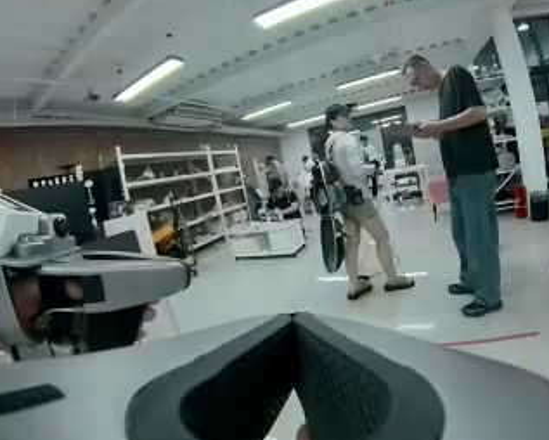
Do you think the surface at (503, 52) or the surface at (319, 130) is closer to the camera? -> The surface at (503, 52).
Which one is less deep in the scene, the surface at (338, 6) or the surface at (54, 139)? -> The surface at (338, 6).
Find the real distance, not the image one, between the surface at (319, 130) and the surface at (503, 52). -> About 3.06 m.
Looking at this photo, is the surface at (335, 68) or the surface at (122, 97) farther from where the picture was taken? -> The surface at (335, 68).
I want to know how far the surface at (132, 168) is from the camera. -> About 4.09 m.
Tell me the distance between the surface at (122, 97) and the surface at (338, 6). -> About 2.82 m.
